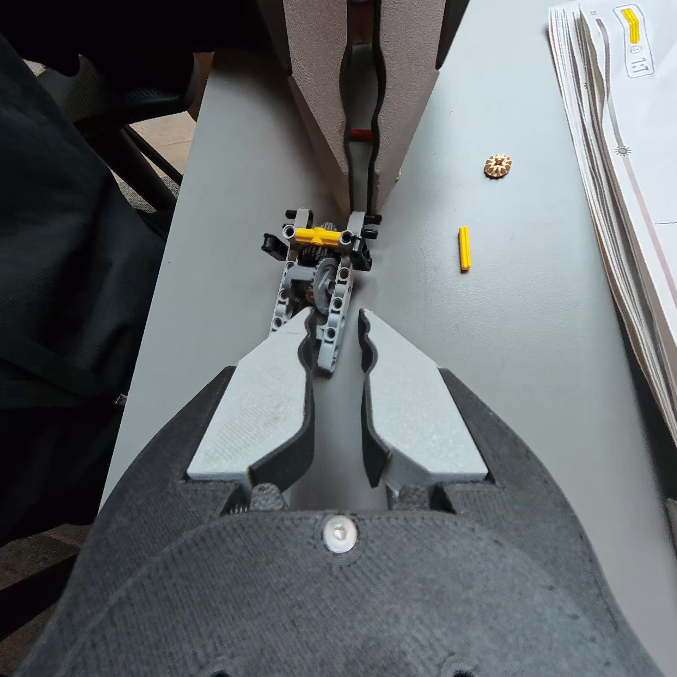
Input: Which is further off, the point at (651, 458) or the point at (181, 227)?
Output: point at (181, 227)
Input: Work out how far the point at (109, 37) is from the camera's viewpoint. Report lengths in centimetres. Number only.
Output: 24.3
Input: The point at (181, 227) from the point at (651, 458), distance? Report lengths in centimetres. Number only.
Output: 28.5
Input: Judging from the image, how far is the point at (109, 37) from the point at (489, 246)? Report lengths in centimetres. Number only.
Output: 35.8
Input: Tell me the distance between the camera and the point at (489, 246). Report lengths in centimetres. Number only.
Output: 14.6
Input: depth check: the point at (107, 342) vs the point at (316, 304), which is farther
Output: point at (107, 342)
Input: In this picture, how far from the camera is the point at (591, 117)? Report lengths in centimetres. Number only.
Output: 14.4
